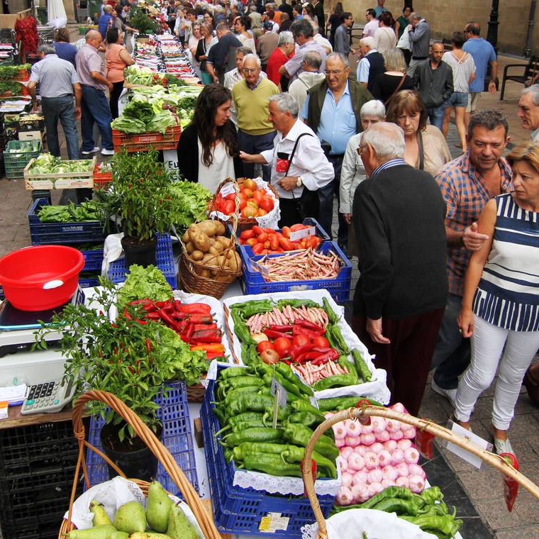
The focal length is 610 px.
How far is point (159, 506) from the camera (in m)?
2.232
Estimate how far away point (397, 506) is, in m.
2.600
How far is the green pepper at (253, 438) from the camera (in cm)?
258.0
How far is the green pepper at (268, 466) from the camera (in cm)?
246.9
